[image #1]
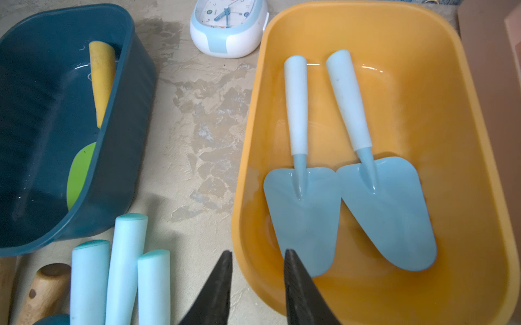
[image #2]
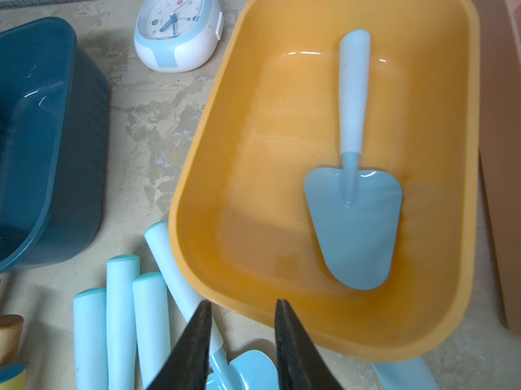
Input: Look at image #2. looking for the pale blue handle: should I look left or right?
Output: right
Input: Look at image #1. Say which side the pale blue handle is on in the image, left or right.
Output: right
